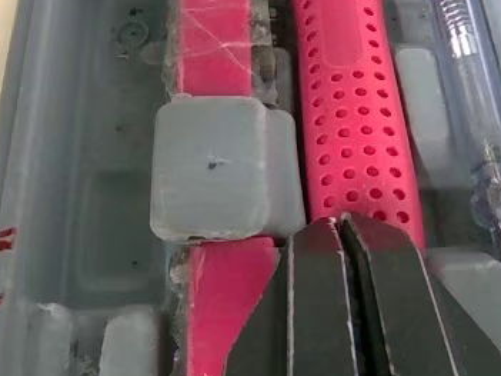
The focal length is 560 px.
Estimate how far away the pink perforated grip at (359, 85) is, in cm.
11.7
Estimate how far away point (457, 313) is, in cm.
6.9
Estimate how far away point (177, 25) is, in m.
0.124
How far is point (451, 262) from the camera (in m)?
0.104
